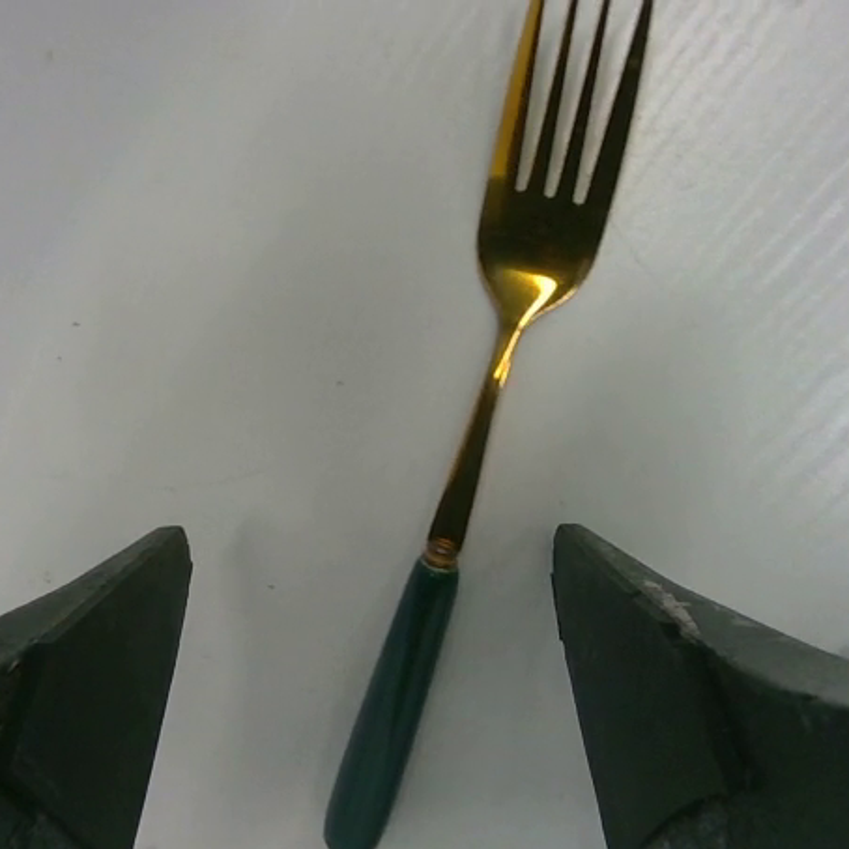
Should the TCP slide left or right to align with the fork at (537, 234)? right
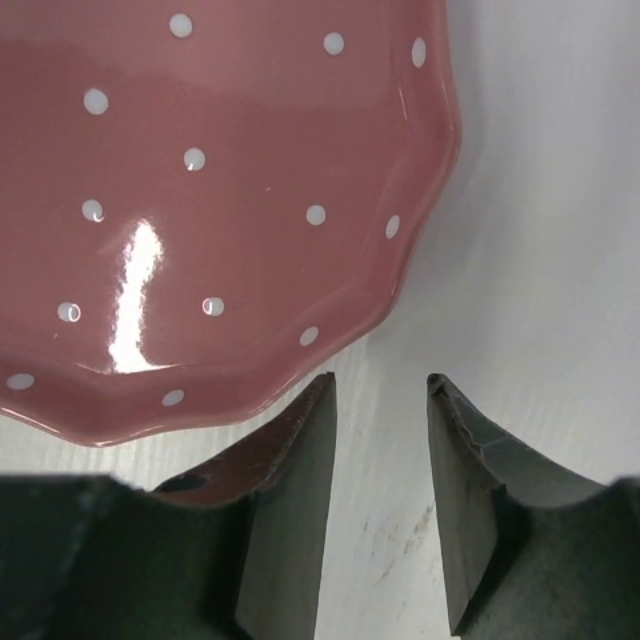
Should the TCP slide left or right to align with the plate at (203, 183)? left
